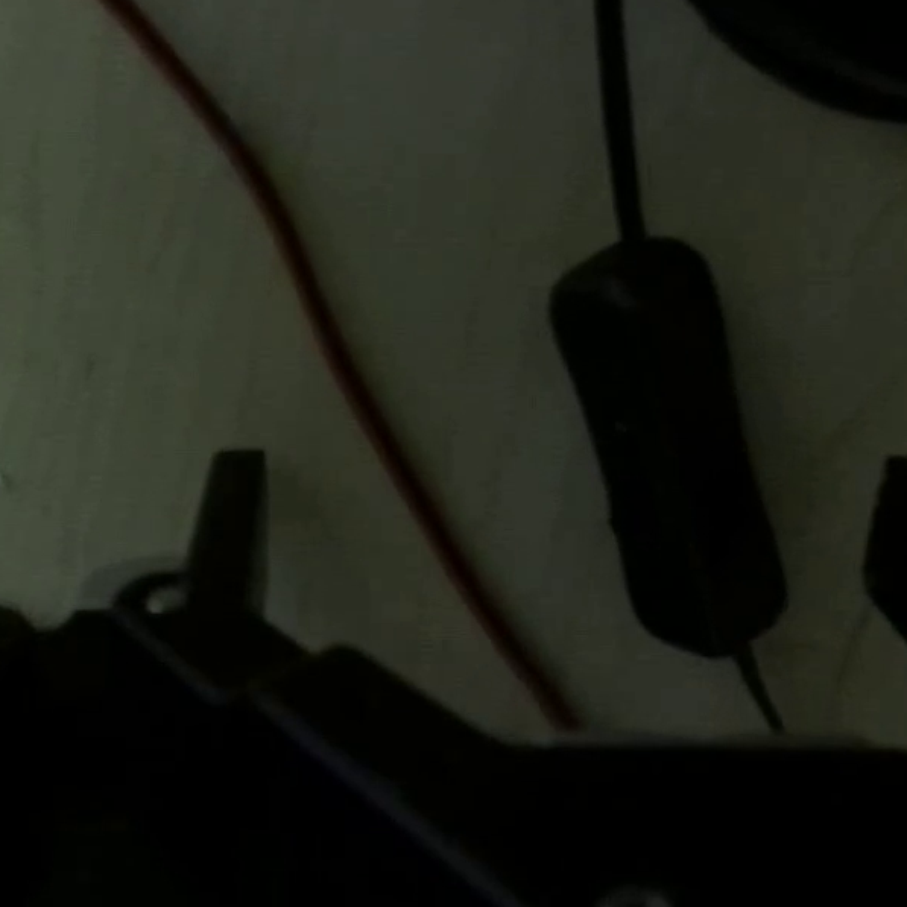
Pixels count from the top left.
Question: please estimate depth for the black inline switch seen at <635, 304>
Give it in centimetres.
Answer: The depth is 14.5 cm.

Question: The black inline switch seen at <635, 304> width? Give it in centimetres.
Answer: My estimate is 2.0 cm.

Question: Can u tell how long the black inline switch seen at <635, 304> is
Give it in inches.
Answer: around 2.4 in

